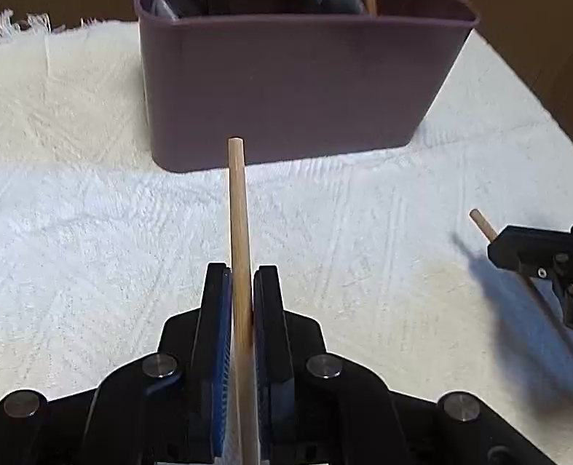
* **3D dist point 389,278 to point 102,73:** 23.5 cm
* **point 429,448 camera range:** 7.5 cm
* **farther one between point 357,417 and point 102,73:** point 102,73
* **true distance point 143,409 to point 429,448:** 5.2 cm
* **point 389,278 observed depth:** 24.5 cm
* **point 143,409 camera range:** 7.3 cm
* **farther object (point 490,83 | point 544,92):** point 544,92
